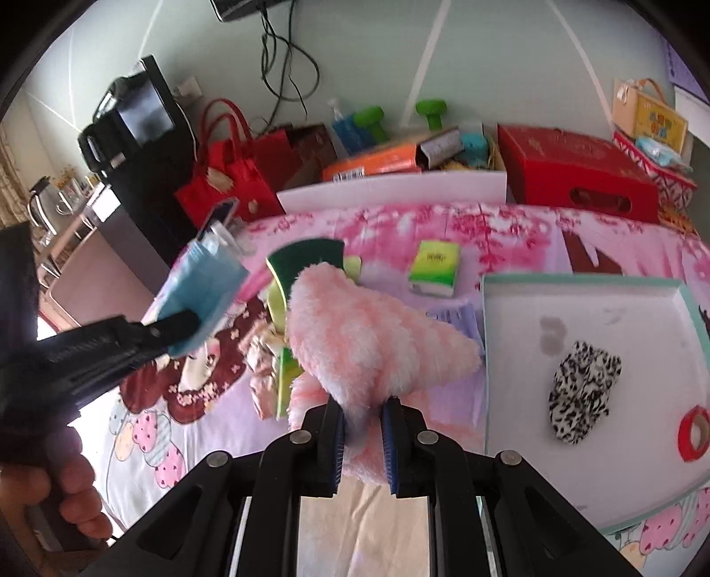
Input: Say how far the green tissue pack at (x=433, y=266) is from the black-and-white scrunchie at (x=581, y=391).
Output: Around 184 mm, point to point.
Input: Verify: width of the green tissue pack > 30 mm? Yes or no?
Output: yes
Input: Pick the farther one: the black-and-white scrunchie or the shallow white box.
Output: The shallow white box is further.
